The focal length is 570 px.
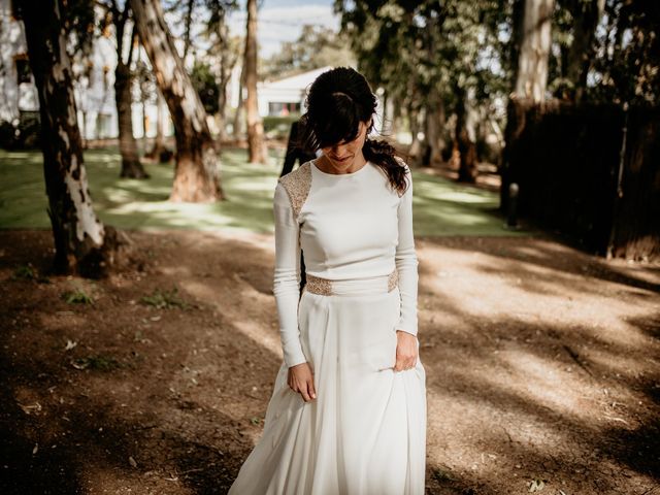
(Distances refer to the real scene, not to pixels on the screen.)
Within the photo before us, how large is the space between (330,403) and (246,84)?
22226mm

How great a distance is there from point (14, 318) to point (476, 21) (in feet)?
75.6

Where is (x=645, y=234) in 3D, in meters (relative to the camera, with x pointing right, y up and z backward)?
(4.98, 0.20, -8.97)

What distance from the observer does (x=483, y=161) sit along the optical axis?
1225 inches

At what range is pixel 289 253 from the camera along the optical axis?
86.8 inches

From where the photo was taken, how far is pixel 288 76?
73250 millimetres

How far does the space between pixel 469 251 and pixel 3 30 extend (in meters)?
32.8

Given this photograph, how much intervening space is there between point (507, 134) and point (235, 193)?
7400mm

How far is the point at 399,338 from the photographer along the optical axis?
231 centimetres

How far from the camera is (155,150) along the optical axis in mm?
24922

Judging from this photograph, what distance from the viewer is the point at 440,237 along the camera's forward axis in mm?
10930

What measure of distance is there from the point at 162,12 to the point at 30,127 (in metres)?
17.7

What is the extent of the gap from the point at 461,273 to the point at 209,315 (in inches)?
152

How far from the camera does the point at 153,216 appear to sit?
39.8ft

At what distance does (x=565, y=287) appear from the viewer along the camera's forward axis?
776 cm

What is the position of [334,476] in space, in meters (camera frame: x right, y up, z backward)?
(0.02, -0.90, -2.22)

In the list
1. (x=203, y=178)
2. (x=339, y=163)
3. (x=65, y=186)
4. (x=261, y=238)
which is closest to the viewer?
(x=339, y=163)

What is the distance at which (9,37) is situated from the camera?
106 ft

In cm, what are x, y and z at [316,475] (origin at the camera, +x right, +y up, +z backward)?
(-5, -89, -220)

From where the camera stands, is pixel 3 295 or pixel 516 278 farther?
pixel 516 278

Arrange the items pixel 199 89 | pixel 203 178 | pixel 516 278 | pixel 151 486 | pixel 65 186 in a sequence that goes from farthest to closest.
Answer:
1. pixel 199 89
2. pixel 203 178
3. pixel 516 278
4. pixel 65 186
5. pixel 151 486

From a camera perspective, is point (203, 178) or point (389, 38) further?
point (389, 38)

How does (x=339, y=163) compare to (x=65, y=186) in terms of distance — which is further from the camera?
(x=65, y=186)
